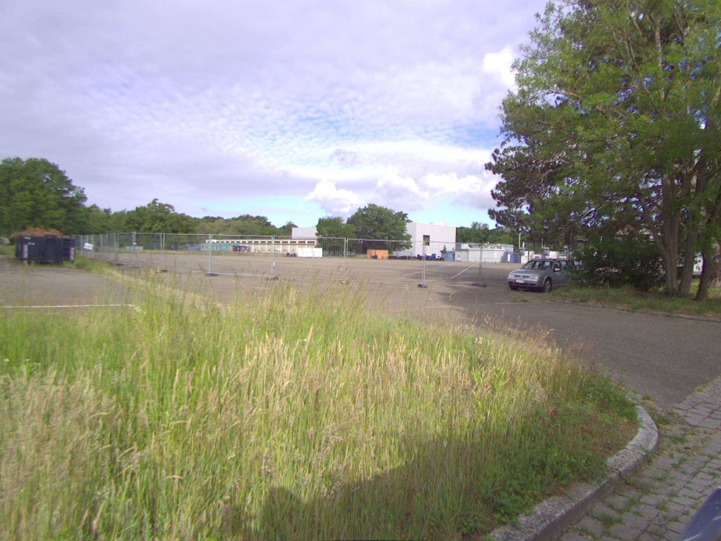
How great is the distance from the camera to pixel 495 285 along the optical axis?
70.7 ft

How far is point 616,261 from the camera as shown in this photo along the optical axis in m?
15.7

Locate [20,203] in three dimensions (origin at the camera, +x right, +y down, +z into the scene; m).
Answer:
(-45.68, -8.65, 61.30)

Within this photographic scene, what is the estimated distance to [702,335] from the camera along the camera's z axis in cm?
899

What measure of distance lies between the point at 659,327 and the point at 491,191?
56.5 feet

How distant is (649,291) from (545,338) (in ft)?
32.4

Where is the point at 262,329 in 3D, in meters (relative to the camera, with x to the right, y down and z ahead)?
(-1.12, 0.65, 5.22)

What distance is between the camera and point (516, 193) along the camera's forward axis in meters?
23.2

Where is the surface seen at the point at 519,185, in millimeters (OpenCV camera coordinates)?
(8166, -4163, 22634)

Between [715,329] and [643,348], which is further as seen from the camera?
[715,329]

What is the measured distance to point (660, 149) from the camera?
12.4 metres

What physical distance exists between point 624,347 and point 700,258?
11507 mm

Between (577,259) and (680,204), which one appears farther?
(577,259)

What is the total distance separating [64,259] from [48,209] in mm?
64469

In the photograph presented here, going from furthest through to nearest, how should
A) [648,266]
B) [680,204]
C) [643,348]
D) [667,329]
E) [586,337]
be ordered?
[648,266] > [680,204] > [667,329] > [586,337] > [643,348]

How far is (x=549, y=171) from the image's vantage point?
75.8 ft

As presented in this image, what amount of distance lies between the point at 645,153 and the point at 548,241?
1071cm

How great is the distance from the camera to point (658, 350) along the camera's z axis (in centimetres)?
735

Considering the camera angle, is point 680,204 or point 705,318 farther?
point 680,204

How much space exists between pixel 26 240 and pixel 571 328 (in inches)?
1108

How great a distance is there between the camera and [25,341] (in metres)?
4.03

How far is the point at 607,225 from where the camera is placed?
18.4 m

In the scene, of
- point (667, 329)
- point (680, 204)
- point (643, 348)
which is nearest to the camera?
point (643, 348)
